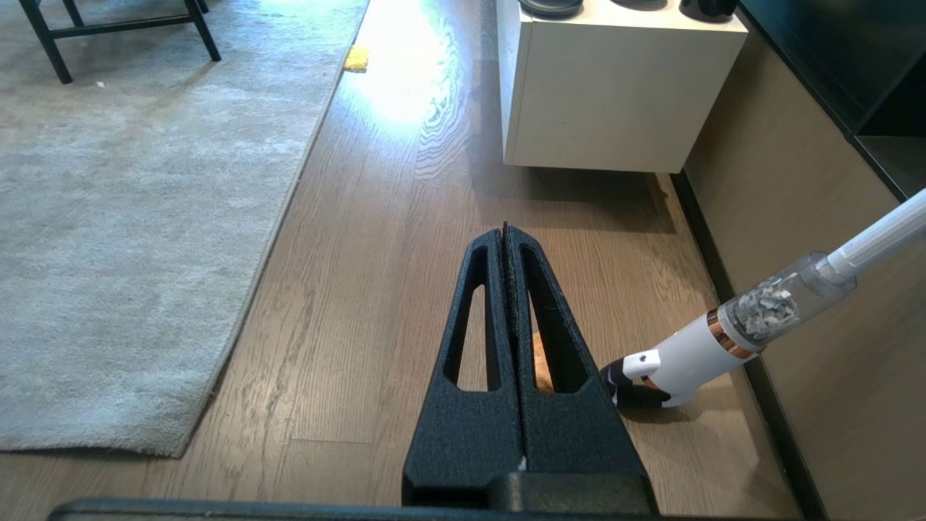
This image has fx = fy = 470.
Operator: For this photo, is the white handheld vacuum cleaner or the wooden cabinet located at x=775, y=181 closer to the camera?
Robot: the white handheld vacuum cleaner
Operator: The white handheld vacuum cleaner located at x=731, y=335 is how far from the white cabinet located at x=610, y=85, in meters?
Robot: 0.483 m
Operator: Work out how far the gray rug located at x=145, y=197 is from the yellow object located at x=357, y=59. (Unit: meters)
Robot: 0.738 m
